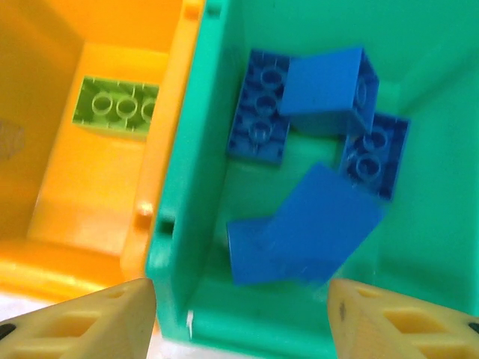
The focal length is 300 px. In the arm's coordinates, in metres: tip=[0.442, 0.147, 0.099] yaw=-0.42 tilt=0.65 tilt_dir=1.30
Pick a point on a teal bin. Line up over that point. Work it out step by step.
Teal bin: at (421, 44)
Spot straight below the gripper: (252, 274)
Error right in the picture: about 0.088 m
Error up in the picture: about 0.113 m
Picture right, in the arm's axes = (cos(yaw), sin(yaw)) = (cos(-0.42), sin(-0.42)) = (0.913, -0.408)
Picture up, in the arm's axes = (-sin(yaw), cos(yaw)) = (0.408, 0.913)
Move = error right * picture right + error up * picture up = 0.088 * (0.913, -0.408) + 0.113 * (0.408, 0.913) = (0.126, 0.067) m
Goal = tip + move = (0.442, 0.147) + (0.126, 0.067) = (0.568, 0.214) m
Distance to move = sqrt(0.126^2 + 0.067^2) = 0.143 m
Already lined up (within 0.02 m)? 0.143 >= 0.02, so no
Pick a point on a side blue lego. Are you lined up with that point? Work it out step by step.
Side blue lego: at (330, 96)
Spot straight below the gripper: (252, 274)
Error right in the picture: about 0.039 m
Error up in the picture: about 0.082 m
Picture right, in the arm's axes = (cos(yaw), sin(yaw)) = (cos(-0.42), sin(-0.42)) = (0.913, -0.408)
Picture up, in the arm's axes = (-sin(yaw), cos(yaw)) = (0.408, 0.913)
Move = error right * picture right + error up * picture up = 0.039 * (0.913, -0.408) + 0.082 * (0.408, 0.913) = (0.069, 0.059) m
Goal = tip + move = (0.442, 0.147) + (0.069, 0.059) = (0.511, 0.206) m
Distance to move = sqrt(0.069^2 + 0.059^2) = 0.091 m
Lined up (within 0.02 m)? 0.091 >= 0.02, so no
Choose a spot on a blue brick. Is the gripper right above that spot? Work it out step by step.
Blue brick: at (258, 134)
Spot straight below the gripper: (252, 274)
Error right in the picture: about 0.004 m
Error up in the picture: about 0.074 m
Picture right, in the arm's axes = (cos(yaw), sin(yaw)) = (cos(-0.42), sin(-0.42)) = (0.913, -0.408)
Picture up, in the arm's axes = (-sin(yaw), cos(yaw)) = (0.408, 0.913)
Move = error right * picture right + error up * picture up = 0.004 * (0.913, -0.408) + 0.074 * (0.408, 0.913) = (0.034, 0.066) m
Goal = tip + move = (0.442, 0.147) + (0.034, 0.066) = (0.476, 0.213) m
Distance to move = sqrt(0.034^2 + 0.066^2) = 0.074 m
Lined up (within 0.02 m)? 0.074 >= 0.02, so no
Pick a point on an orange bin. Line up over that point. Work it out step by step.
Orange bin: at (80, 188)
Spot straight below the gripper: (252, 274)
Error right in the picture: about -0.115 m
Error up in the picture: about 0.049 m
Picture right, in the arm's axes = (cos(yaw), sin(yaw)) = (cos(-0.42), sin(-0.42)) = (0.913, -0.408)
Picture up, in the arm's axes = (-sin(yaw), cos(yaw)) = (0.408, 0.913)
Move = error right * picture right + error up * picture up = -0.115 * (0.913, -0.408) + 0.049 * (0.408, 0.913) = (-0.085, 0.092) m
Goal = tip + move = (0.442, 0.147) + (-0.085, 0.092) = (0.357, 0.239) m
Distance to move = sqrt((-0.085)^2 + 0.092^2) = 0.125 m
Already lined up (within 0.02 m)? 0.125 >= 0.02, so no
